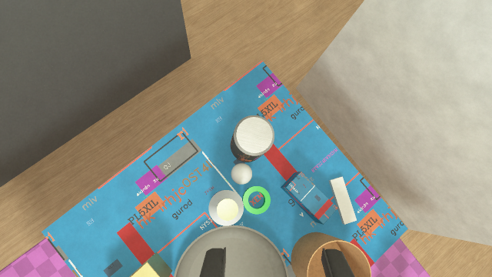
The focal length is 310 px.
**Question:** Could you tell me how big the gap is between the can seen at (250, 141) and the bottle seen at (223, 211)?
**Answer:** Around 61 millimeters.

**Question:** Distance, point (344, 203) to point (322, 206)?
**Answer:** Around 70 millimeters.

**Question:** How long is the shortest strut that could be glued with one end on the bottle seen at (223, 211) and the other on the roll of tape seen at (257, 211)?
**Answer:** Around 7 millimeters.

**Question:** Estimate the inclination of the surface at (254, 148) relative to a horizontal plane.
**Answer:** Around 2 degrees.

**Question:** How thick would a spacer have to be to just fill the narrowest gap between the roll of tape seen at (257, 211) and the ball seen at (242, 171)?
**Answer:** Around 11 millimeters.

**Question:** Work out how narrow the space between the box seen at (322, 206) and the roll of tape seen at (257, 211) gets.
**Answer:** Around 28 millimeters.

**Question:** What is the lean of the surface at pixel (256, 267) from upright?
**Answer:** Around 90 degrees.

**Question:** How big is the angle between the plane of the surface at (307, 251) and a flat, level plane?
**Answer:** Around 90 degrees.

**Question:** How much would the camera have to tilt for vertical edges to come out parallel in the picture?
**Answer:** Around 79 degrees.

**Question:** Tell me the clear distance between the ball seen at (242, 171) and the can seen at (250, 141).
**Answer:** Around 4 millimeters.

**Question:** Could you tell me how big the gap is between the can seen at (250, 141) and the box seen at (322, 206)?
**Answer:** Around 70 millimeters.

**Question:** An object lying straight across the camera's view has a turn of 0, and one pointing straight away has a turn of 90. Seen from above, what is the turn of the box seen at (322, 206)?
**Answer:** Around 45 degrees.

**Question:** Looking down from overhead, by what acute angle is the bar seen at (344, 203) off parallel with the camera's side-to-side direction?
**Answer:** Around 74 degrees.

